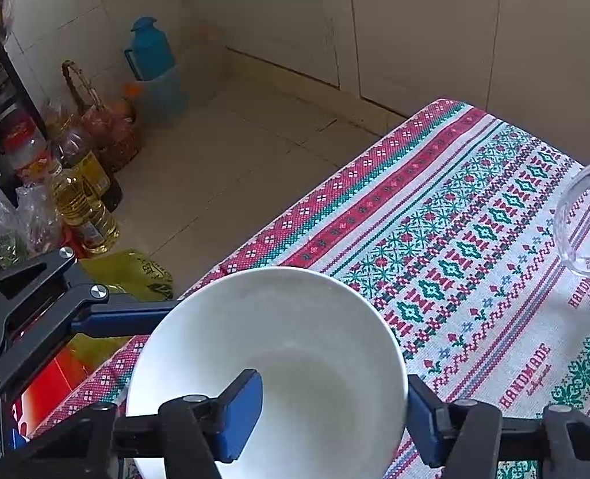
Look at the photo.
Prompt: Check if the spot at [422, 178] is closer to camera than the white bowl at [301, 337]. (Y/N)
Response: N

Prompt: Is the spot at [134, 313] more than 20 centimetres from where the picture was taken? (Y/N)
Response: N

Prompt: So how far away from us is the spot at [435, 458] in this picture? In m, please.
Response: From the lens, the spot at [435, 458] is about 0.093 metres away.

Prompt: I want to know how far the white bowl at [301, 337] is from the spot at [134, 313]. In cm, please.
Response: The vector from the white bowl at [301, 337] to the spot at [134, 313] has a length of 6.9 centimetres.

